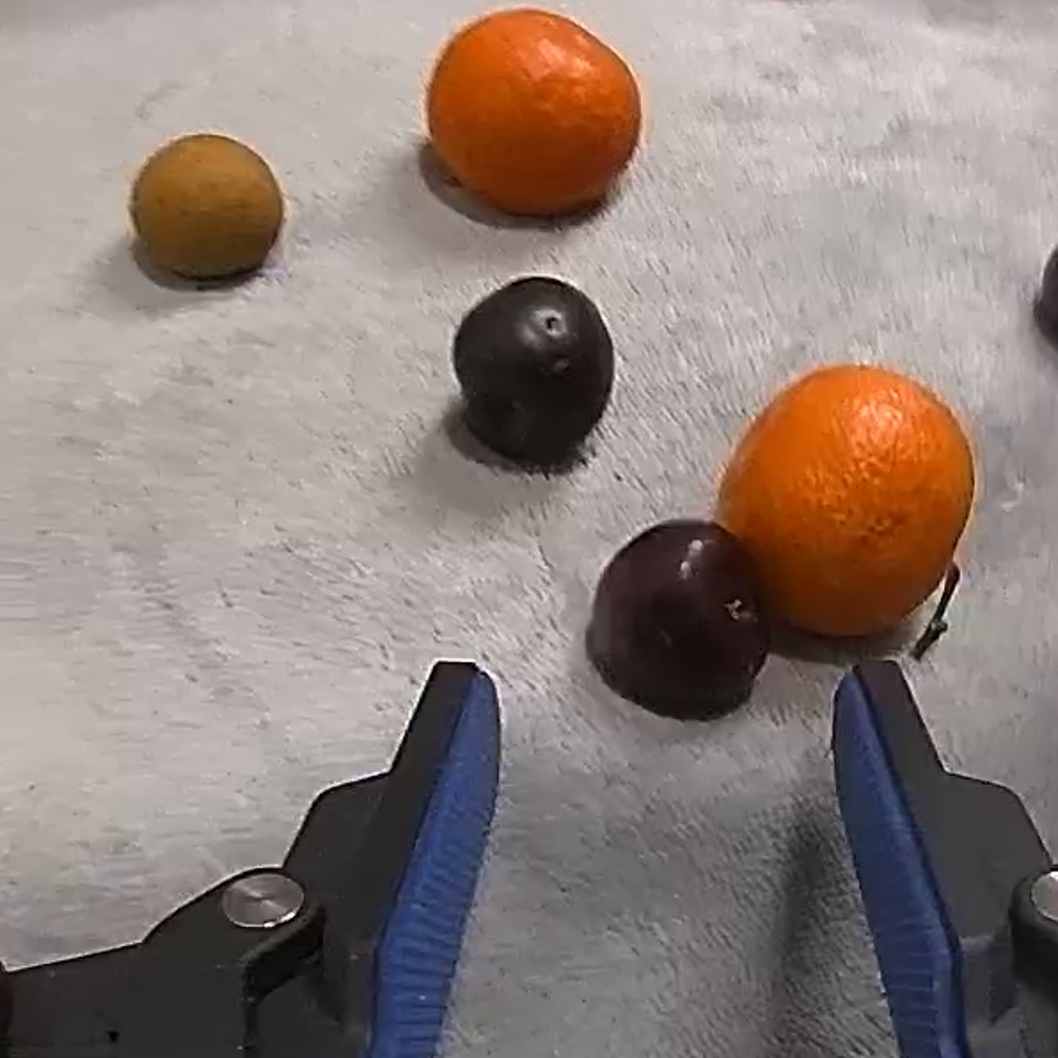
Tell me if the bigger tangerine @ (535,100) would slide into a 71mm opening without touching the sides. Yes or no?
Yes
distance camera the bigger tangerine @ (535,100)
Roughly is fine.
187mm
